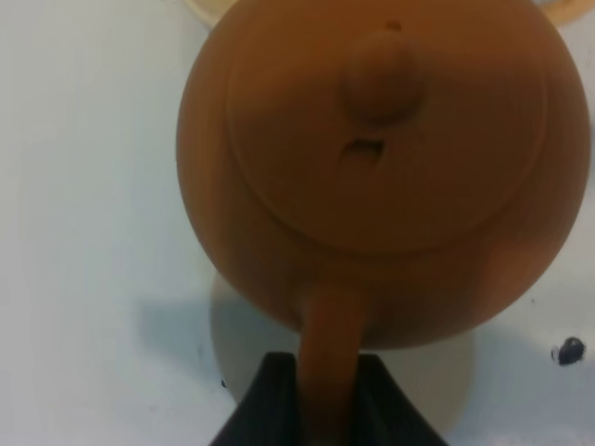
Please report the distance between the lens and the spot at pixel (518, 445).
1) 96 millimeters
2) 206 millimeters
3) 21 millimeters
4) 45 millimeters
Answer: 2) 206 millimeters
How far back from the lens is the spot at pixel (519, 304)?
1) 316 millimeters
2) 130 millimeters
3) 493 millimeters
4) 202 millimeters
Answer: 4) 202 millimeters
Find the depth of the spot at pixel (443, 159).
1) 103 millimeters
2) 222 millimeters
Answer: 1) 103 millimeters
The spot at pixel (20, 202) is how far from the camera?
1) 316 millimeters
2) 1748 millimeters
3) 988 millimeters
4) 559 millimeters
Answer: 1) 316 millimeters
Quick one: depth of the spot at pixel (225, 382)?
1) 390 millimeters
2) 262 millimeters
Answer: 2) 262 millimeters
Estimate the real-world distance between the spot at pixel (20, 202) and the spot at pixel (225, 382).
1) 71 millimeters
2) 146 millimeters
Answer: 2) 146 millimeters
